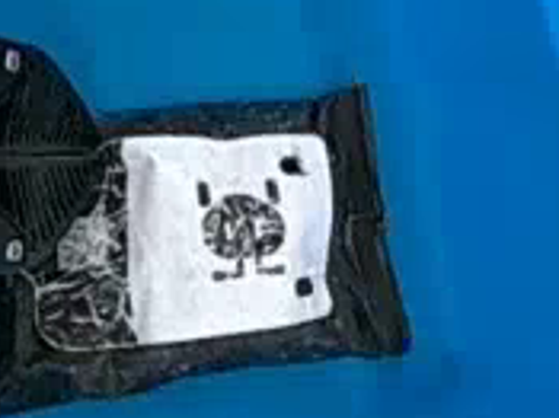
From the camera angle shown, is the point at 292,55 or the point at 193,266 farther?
the point at 292,55

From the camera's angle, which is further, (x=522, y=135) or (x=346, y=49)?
(x=346, y=49)

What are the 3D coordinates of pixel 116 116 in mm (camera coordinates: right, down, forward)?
(-51, -29, 218)

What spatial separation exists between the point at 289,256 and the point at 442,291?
5.9 centimetres

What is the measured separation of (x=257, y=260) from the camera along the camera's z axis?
0.225 meters

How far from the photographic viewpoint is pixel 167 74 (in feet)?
0.751

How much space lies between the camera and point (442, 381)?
9.71 inches

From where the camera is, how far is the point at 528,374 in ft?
0.739

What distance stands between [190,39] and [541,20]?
0.114 metres

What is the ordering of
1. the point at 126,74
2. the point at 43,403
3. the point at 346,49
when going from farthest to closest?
1. the point at 346,49
2. the point at 126,74
3. the point at 43,403

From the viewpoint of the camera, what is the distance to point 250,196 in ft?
0.738

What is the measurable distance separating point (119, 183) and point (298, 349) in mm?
80

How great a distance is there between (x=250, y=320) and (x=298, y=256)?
2.6 centimetres

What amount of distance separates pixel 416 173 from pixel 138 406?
0.121 meters

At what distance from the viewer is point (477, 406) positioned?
0.238m

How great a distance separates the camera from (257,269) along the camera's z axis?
0.225 meters

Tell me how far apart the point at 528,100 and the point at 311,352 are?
10.8 cm

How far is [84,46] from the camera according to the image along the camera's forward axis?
0.220m

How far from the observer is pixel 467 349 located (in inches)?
9.50

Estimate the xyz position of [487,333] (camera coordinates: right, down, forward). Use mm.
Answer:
(71, 42, 235)

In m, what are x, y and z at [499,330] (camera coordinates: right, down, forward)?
(0.074, 0.041, 0.232)

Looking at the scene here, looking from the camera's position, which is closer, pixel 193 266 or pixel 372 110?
pixel 193 266

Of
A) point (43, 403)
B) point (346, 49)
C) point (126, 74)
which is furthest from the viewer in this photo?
point (346, 49)
